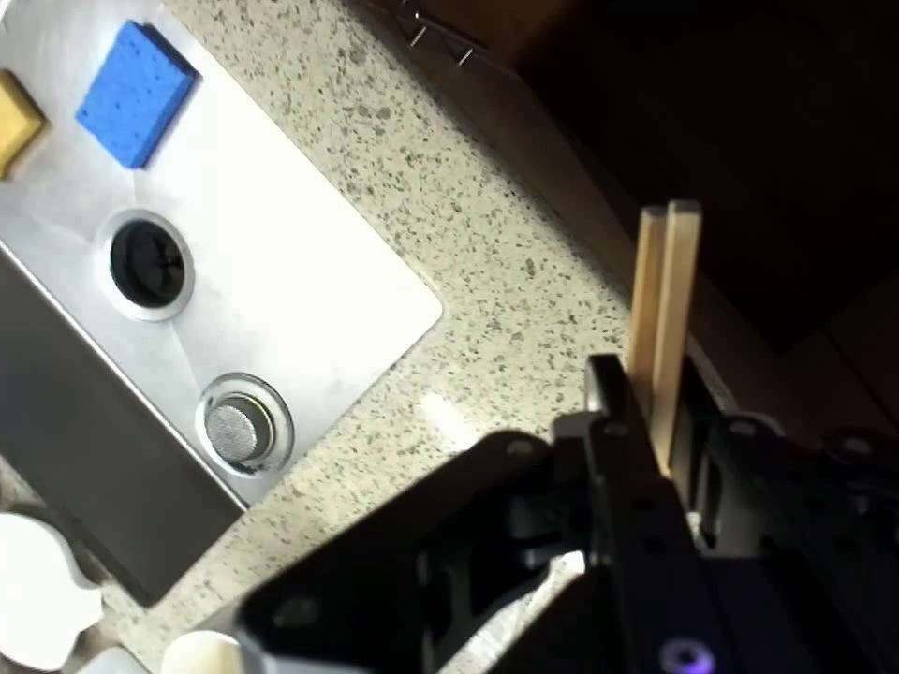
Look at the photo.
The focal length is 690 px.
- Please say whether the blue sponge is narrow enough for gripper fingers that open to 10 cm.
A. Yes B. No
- A.
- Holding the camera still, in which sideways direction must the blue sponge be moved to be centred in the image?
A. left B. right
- B.
